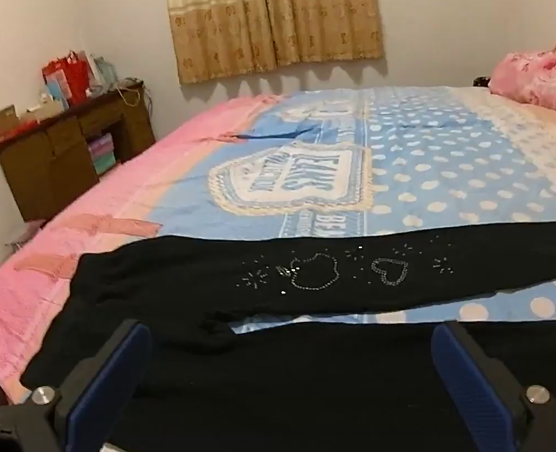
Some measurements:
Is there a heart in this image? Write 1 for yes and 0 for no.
1
